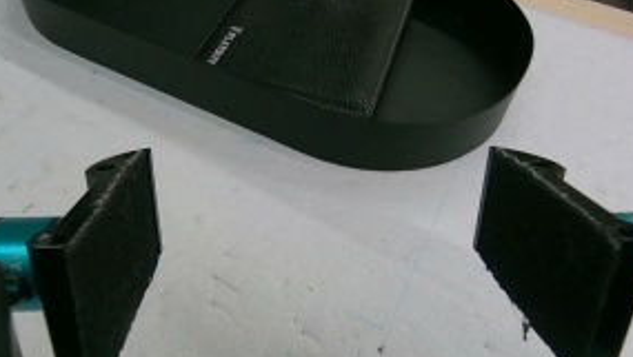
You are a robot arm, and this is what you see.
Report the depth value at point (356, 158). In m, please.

0.215 m

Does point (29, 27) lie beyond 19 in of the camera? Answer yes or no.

no

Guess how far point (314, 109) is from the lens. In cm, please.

20.1 cm

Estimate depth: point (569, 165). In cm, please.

23.8 cm

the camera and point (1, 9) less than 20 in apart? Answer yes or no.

yes

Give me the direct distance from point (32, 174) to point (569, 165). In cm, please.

24.4 cm

